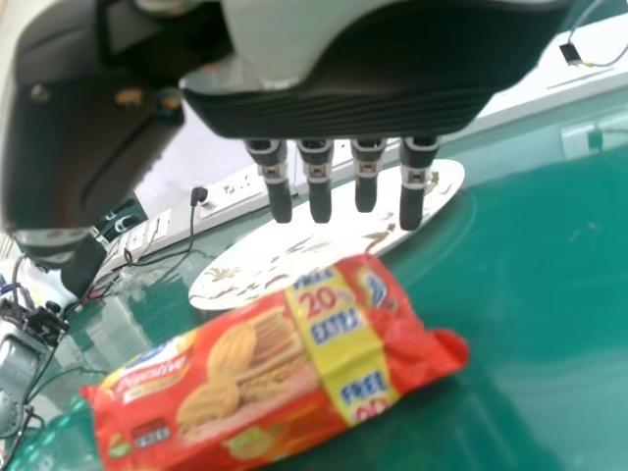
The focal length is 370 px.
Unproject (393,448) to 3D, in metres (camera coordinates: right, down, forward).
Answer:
(0.021, 0.075, 0.116)

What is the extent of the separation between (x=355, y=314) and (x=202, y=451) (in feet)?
0.24

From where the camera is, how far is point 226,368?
12.1 cm

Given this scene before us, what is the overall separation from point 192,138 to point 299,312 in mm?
858

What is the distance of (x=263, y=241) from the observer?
44.1cm

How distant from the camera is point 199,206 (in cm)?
83.7

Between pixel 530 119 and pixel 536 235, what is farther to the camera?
pixel 530 119

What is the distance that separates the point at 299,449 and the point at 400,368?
49 millimetres

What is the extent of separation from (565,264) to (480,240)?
0.07 meters

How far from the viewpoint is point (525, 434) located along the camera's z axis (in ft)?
0.32

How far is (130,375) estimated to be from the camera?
128mm

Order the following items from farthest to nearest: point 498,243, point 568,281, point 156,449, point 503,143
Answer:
point 503,143
point 498,243
point 568,281
point 156,449

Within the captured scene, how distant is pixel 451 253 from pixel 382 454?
14.5cm

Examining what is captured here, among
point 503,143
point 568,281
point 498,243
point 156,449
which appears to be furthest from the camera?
point 503,143

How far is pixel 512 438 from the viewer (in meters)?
0.10

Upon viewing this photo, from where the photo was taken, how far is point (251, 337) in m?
0.13

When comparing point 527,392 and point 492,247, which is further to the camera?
point 492,247

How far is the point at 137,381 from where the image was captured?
0.12 meters

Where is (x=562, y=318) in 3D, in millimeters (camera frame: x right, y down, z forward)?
(94, 34, 134)

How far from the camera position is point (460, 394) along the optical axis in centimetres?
12.6

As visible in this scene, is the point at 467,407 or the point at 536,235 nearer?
the point at 467,407

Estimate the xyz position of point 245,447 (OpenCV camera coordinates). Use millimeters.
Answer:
(-31, 74, 115)

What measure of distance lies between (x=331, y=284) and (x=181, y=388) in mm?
67
